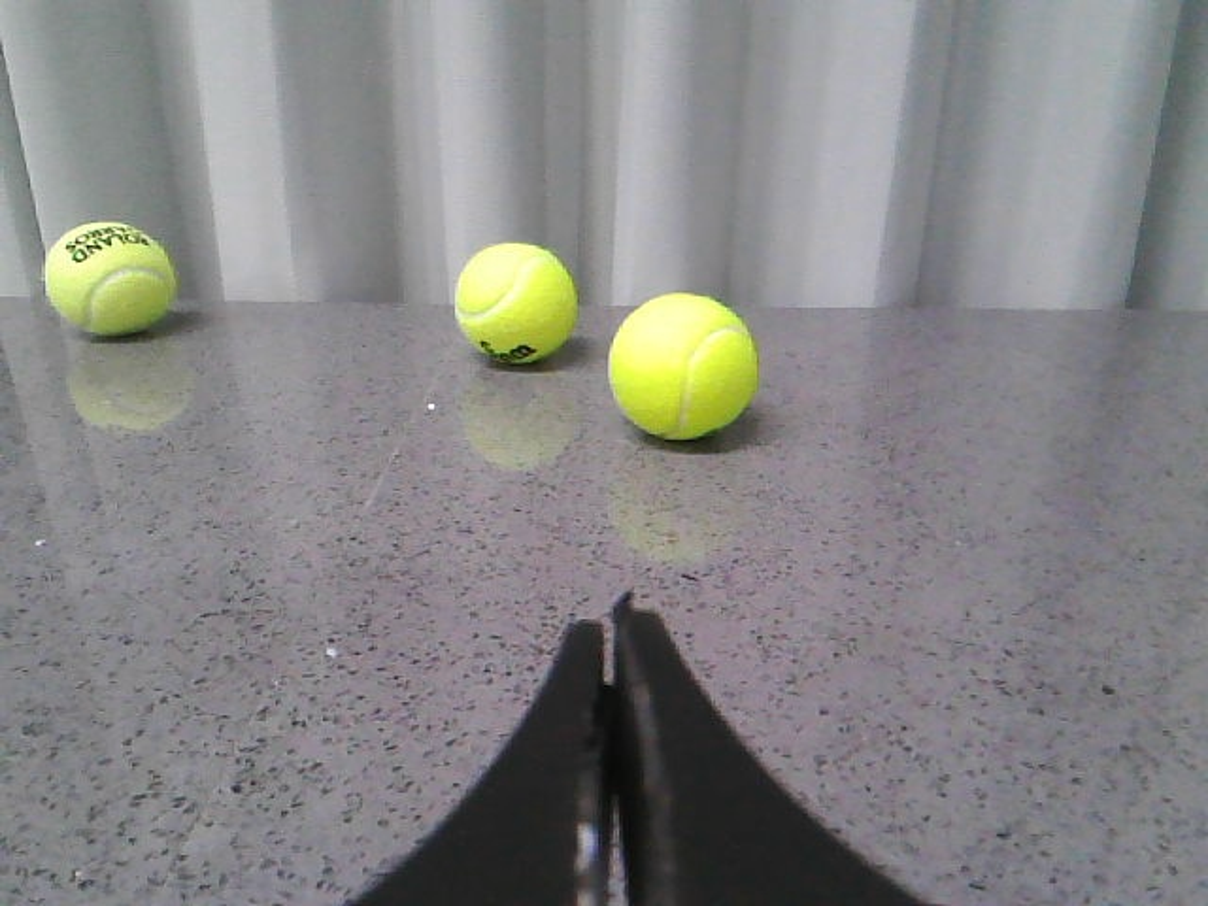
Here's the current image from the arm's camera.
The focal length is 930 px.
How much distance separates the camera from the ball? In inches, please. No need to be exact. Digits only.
16
